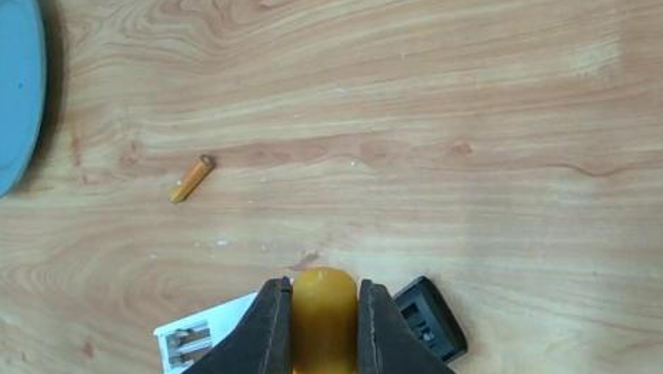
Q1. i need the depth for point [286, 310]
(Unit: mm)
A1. 118 millimetres

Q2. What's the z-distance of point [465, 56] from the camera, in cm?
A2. 28.1 centimetres

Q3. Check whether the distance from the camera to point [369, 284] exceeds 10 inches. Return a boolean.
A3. false

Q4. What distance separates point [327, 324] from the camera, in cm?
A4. 13.0 centimetres

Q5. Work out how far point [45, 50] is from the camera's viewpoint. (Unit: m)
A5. 0.523 metres

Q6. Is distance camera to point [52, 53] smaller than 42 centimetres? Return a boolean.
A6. false

